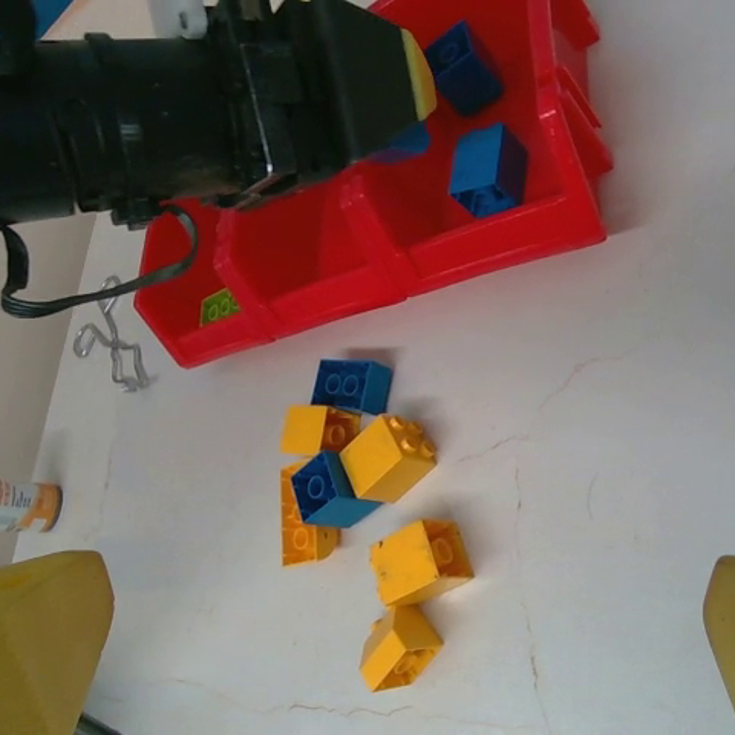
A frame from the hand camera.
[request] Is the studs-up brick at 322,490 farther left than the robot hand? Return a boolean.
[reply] true
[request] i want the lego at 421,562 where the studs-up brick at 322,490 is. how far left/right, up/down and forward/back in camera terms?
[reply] left: 5.5 cm, up: 2.7 cm, forward: 4.4 cm
